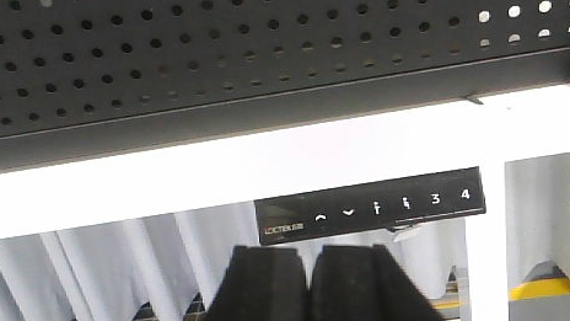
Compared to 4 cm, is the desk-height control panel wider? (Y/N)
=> N
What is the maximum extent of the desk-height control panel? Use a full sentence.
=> The length of the desk-height control panel is about 12.7 cm.
